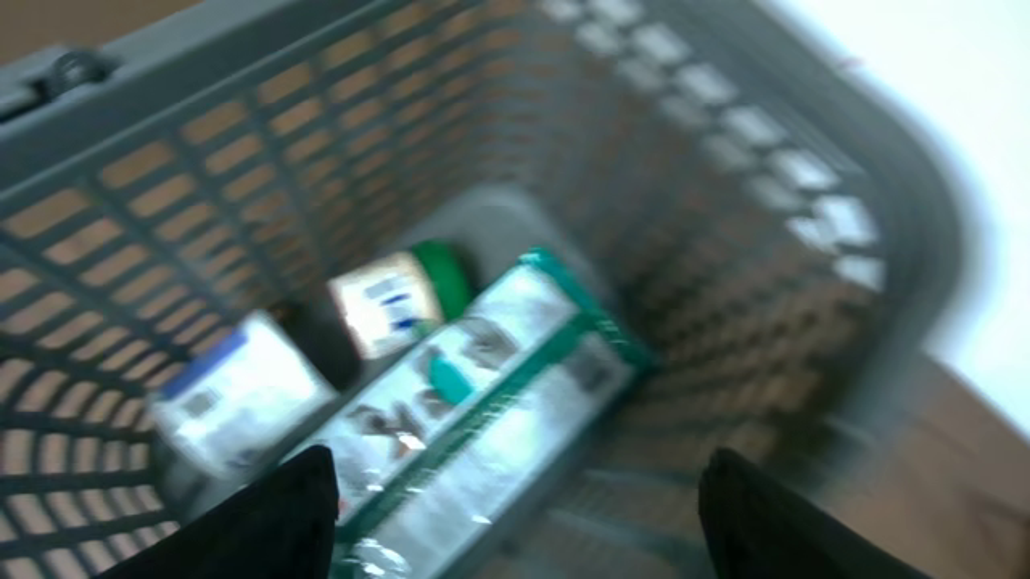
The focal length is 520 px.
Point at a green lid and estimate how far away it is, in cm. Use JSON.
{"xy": [438, 258], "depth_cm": 38.9}
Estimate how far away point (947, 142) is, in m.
0.423
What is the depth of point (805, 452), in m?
0.190
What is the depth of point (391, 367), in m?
0.404
